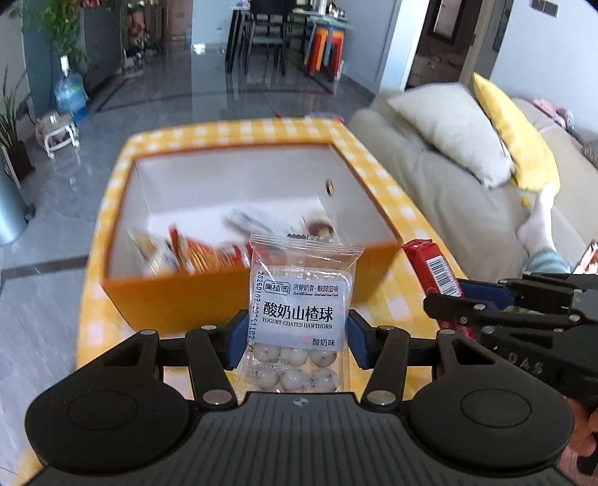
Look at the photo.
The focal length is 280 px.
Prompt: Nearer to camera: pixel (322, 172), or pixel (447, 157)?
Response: pixel (322, 172)

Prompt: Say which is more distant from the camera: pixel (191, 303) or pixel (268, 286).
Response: pixel (191, 303)

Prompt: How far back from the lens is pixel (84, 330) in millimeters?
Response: 251 mm

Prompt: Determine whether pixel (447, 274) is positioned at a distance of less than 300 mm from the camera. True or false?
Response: true

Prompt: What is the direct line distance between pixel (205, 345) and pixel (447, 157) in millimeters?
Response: 802 mm

